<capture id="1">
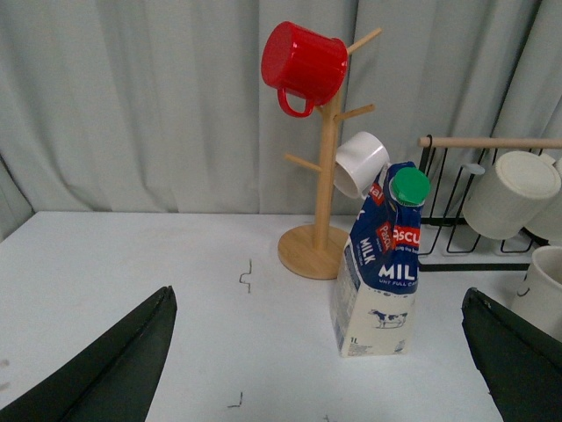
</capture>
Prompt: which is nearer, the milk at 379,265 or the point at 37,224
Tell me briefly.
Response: The milk at 379,265 sits closer.

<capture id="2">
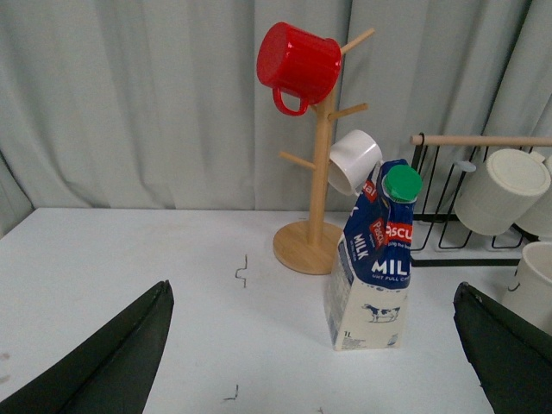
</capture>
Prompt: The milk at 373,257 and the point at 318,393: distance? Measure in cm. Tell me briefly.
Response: About 14.7 centimetres, straight-line.

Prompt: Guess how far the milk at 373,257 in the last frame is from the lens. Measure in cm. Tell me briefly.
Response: 30.8 centimetres or so.

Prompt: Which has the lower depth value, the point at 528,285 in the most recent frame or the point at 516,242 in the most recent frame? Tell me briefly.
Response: The point at 528,285 in the most recent frame is nearer the lens.

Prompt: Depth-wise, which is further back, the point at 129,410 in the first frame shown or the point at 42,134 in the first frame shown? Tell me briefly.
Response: The point at 42,134 in the first frame shown is more distant.

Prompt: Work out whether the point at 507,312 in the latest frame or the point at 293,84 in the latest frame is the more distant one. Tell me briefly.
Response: The point at 293,84 in the latest frame is the more distant one.

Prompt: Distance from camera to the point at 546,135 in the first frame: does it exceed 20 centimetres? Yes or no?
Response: Yes.

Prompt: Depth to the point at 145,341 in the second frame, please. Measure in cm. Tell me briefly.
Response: 8.3 centimetres from the camera.

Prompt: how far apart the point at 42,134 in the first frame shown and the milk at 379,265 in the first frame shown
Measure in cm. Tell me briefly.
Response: Approximately 51.9 centimetres.

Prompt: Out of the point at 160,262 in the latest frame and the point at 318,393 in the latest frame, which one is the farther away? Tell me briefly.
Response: The point at 160,262 in the latest frame is the farther one.

